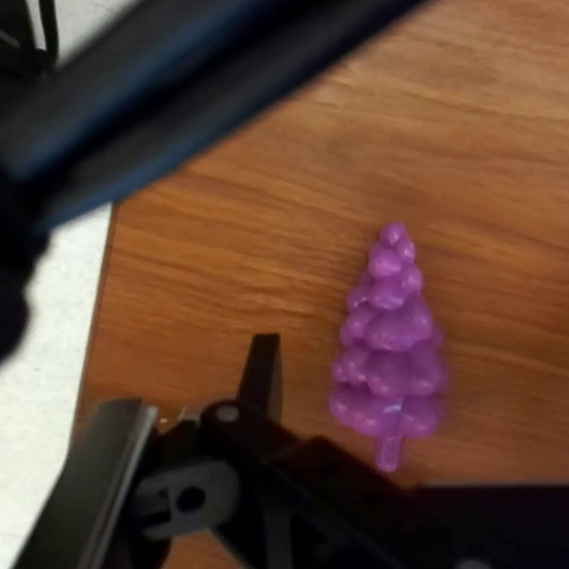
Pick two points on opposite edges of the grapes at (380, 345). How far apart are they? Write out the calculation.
Actual size ≈ 3.3 cm
Opposite edges: (340, 340), (441, 354)
Apparent size = √((441 - 340)² + (354 - 340)²) = 102 px
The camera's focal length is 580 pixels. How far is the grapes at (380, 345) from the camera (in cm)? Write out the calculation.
Depth = focal length × actual size / apparent size = 580 × 3.3 / 102 = 18.8 cm
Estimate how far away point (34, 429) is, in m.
0.97
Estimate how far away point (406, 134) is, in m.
0.21
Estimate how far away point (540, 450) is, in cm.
22.6
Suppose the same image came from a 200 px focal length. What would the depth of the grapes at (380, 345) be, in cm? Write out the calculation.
Depth = focal length × actual size / apparent size = 200 × 3.3 / 102 = 6.5 cm
